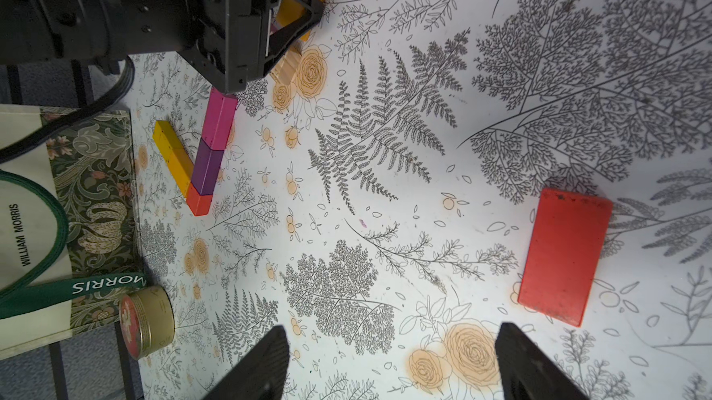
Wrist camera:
(1) How much more must the gripper move forward for its fingers to be level with the orange-red block seen at (x=200, y=202)?
Solution: About 22.4 cm, forward only.
(2) Sideways distance, fingertips to the purple block seen at (x=208, y=170)?
Solution: Should be 21.6 cm to the left.
(3) My fingers vs the yellow block seen at (x=173, y=157): how far apart, left to right?
Solution: Looks like 29.0 cm to the left.
(4) State the distance between the gripper fingertips and the flat red block seen at (x=565, y=255).
Solution: approx 9.6 cm
(5) Operator check: the orange-red block seen at (x=200, y=202) left or right of TCP?
Solution: My answer: left.
(6) Work out how far the yellow block seen at (x=173, y=157) is from the camera's viewpoint.
Solution: Close to 35.9 cm.
